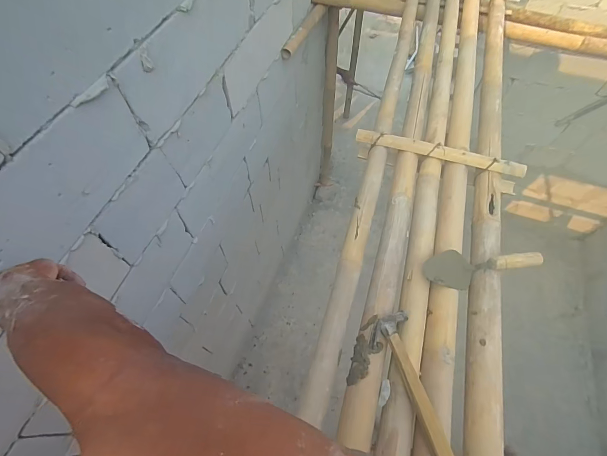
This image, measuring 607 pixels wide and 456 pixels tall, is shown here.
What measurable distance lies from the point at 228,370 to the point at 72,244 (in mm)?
1773

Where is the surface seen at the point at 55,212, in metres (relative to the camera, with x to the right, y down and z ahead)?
(-0.453, -0.029, 0.580)

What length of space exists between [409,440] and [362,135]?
0.752 meters

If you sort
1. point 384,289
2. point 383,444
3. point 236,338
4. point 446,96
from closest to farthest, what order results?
point 383,444 → point 384,289 → point 446,96 → point 236,338

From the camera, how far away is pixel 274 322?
241.9cm

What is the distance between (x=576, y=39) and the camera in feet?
4.747

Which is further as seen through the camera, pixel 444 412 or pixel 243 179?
pixel 243 179

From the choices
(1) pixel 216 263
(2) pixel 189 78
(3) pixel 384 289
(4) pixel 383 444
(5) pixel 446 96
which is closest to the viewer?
(4) pixel 383 444

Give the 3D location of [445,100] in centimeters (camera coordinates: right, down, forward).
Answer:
(45.5, -41.0, 101.9)

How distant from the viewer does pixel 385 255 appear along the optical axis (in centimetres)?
73.7

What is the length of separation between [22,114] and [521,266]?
965 mm

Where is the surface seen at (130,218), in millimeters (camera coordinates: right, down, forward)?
(-420, -24, 768)

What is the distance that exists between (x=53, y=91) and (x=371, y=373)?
28.79 inches

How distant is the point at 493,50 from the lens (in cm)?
117.4

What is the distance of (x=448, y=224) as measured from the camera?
0.786m

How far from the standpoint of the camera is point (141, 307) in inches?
36.35

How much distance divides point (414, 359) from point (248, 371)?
188.0 centimetres

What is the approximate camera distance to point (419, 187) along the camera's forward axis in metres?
0.863

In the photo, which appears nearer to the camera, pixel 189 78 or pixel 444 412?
pixel 444 412

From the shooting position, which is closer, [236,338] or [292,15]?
[292,15]

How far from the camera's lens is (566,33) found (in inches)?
57.42

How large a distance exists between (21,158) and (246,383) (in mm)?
2115

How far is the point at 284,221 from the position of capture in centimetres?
224.8
